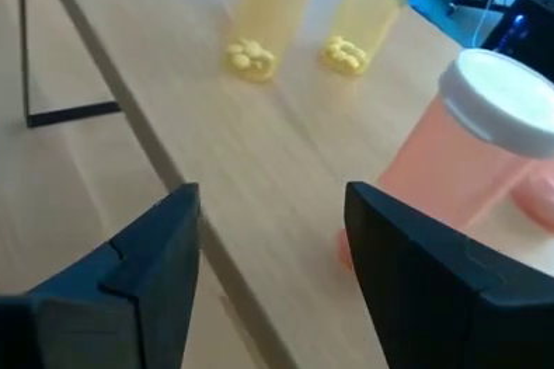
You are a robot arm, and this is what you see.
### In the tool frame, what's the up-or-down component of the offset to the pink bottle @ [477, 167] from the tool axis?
up by 1.6 cm

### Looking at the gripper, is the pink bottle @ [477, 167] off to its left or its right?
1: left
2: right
2

